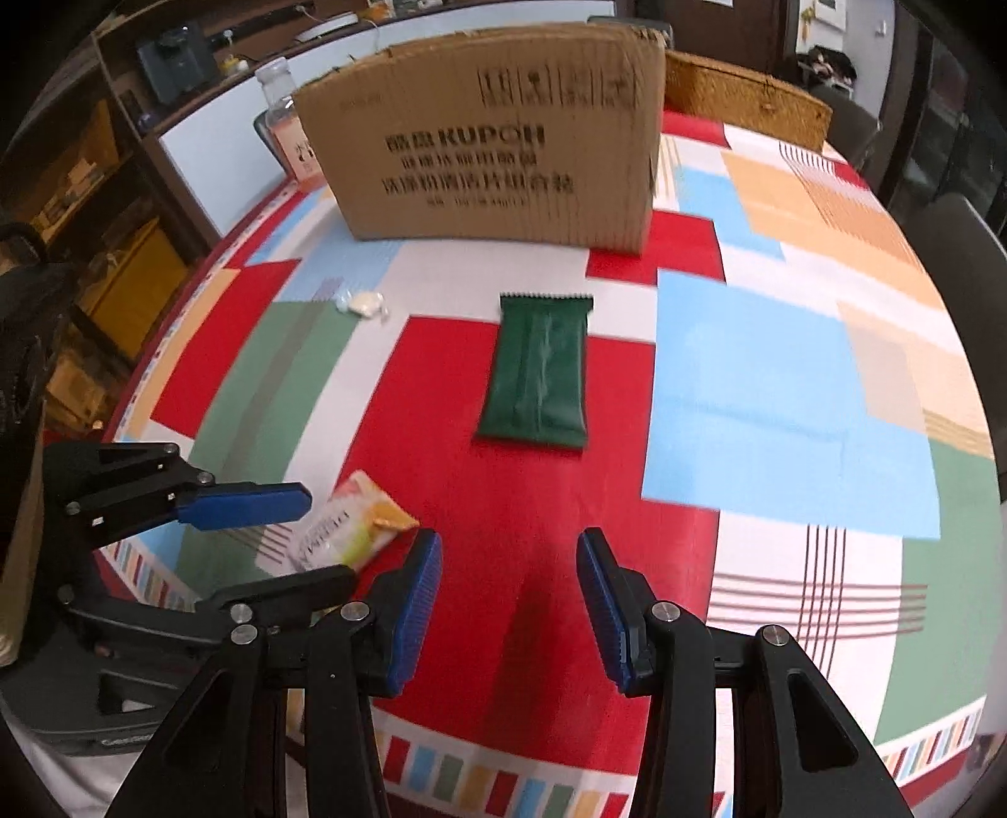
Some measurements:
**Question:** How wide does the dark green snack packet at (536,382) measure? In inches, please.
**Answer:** 1.9 in, roughly.

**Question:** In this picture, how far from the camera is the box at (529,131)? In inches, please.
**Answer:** 6.7 in.

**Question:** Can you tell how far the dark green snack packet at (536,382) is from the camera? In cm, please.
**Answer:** Maybe 19.2 cm.

